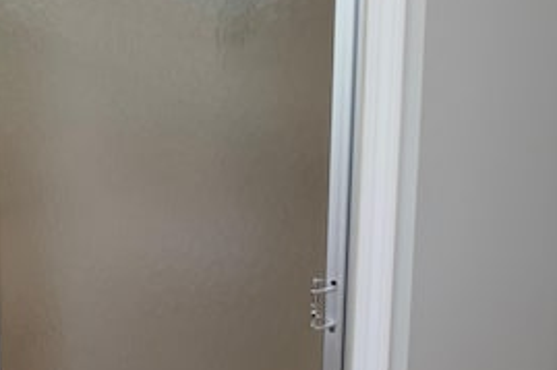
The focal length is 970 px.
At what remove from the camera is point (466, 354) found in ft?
6.14

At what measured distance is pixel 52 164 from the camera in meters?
1.73

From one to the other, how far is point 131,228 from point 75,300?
0.17 metres

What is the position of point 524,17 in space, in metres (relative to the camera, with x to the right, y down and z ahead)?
(0.47, -0.32, 1.84)

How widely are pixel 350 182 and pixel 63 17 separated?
1.91 feet

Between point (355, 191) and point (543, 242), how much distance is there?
1.64 feet

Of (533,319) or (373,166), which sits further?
(533,319)

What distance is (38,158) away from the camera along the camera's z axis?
1723 millimetres

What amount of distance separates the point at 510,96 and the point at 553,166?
222 mm

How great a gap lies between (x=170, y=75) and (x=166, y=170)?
0.17m

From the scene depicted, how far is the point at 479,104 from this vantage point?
5.86ft

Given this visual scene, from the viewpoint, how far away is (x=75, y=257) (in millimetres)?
1768

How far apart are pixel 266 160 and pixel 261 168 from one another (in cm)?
2

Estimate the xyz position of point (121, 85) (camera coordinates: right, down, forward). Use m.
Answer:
(-0.28, -0.18, 1.73)

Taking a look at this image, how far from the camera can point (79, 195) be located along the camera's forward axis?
1.75m

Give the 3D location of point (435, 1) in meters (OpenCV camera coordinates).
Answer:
(0.27, -0.31, 1.66)

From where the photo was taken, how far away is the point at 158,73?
174cm

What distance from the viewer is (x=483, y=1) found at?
5.73ft

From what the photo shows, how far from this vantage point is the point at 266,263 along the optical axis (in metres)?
1.82
